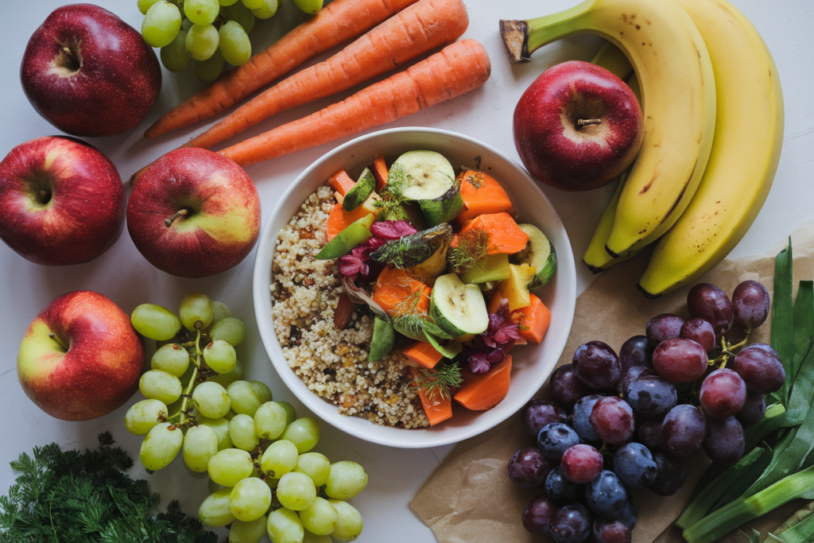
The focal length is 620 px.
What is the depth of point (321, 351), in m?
0.358
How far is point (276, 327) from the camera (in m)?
0.363
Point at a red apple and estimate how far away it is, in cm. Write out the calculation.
Pixel: (90, 72)
Opposite edges: (31, 36), (149, 106)
Apparent span = sqrt((149 - 31)^2 + (106 - 36)^2) = 137 px
Actual span ≈ 7.8 cm
Depth = focal length * actual span / apparent span = 620 * 7.8 / 137 = 35.3 cm
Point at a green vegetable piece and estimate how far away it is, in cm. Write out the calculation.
Pixel: (347, 238)
Opposite edges: (317, 260), (375, 218)
Apparent span = sqrt((375 - 317)^2 + (260 - 218)^2) = 72 px
Actual span ≈ 3.9 cm
Depth = focal length * actual span / apparent span = 620 * 3.9 / 72 = 33.6 cm
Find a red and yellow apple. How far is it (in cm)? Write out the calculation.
Pixel: (194, 212)
Opposite edges: (127, 211), (261, 215)
Apparent span = sqrt((261 - 127)^2 + (215 - 211)^2) = 134 px
Actual span ≈ 7.3 cm
Depth = focal length * actual span / apparent span = 620 * 7.3 / 134 = 33.8 cm
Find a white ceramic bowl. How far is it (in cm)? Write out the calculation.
Pixel: (523, 354)
Opposite edges: (350, 142), (509, 416)
Apparent span = sqrt((509 - 350)^2 + (416 - 142)^2) = 317 px
Actual span ≈ 18.3 cm
Depth = focal length * actual span / apparent span = 620 * 18.3 / 317 = 35.8 cm
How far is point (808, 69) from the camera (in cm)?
38.4
